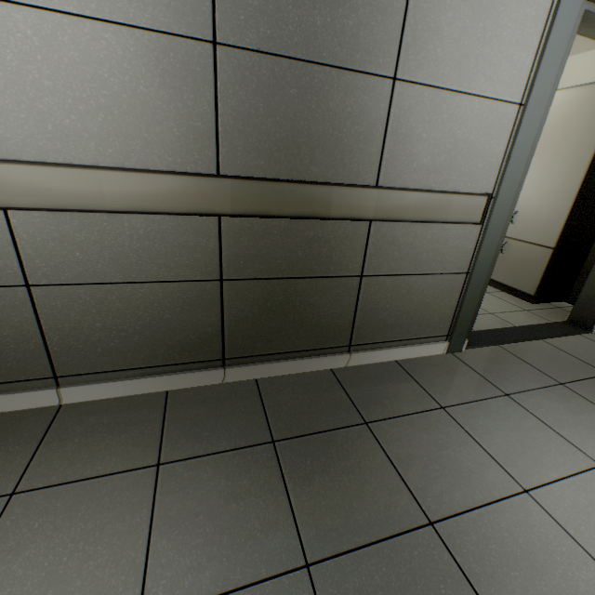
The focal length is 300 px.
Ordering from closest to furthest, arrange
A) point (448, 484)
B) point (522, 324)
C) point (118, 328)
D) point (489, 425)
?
point (448, 484)
point (118, 328)
point (489, 425)
point (522, 324)

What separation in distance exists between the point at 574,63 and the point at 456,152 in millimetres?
3332

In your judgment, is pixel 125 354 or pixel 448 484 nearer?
pixel 448 484

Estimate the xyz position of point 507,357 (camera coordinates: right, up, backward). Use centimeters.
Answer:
(161, -46, -228)

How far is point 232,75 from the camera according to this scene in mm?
1209

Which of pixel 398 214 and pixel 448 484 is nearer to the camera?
pixel 448 484

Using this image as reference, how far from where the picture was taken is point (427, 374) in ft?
6.58

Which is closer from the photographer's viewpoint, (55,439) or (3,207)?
(3,207)

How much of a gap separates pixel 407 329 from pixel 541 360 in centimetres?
115

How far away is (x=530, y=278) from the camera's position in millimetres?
3318

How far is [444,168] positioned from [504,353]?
1556 mm

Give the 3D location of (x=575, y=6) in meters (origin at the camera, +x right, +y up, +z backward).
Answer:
(1.39, 1.46, -1.49)

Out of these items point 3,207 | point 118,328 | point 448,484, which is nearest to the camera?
point 3,207

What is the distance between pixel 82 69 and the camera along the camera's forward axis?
42.2 inches

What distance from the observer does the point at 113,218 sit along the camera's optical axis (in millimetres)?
1286

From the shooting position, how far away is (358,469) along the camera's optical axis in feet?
4.32

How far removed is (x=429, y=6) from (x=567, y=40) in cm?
85

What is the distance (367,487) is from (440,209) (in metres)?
1.48

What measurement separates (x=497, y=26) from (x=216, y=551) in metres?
2.54

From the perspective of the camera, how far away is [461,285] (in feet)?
6.76

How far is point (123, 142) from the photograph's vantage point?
119cm

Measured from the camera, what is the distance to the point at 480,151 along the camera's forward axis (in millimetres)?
1684

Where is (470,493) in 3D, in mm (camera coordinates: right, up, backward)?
(733, -827, -1258)
